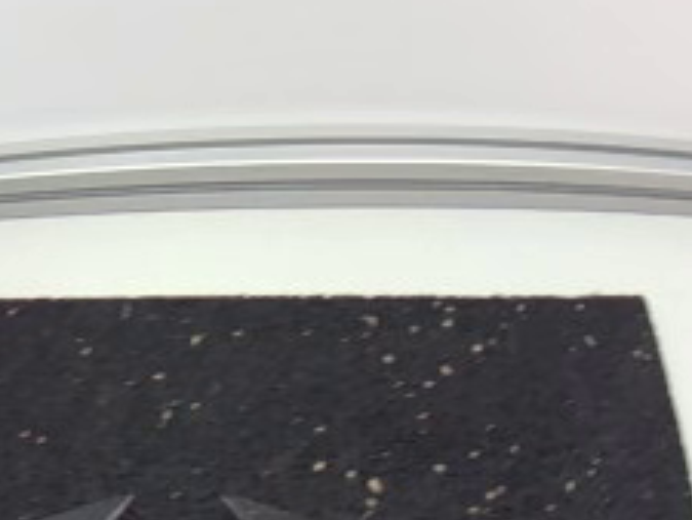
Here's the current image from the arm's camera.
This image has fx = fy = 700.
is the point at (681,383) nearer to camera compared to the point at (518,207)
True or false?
True

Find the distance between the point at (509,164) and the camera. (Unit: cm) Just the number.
43.6

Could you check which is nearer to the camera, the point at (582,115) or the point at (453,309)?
point at (453,309)

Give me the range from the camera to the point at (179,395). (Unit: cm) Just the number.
34.4

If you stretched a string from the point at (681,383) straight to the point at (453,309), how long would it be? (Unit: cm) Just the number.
14.6

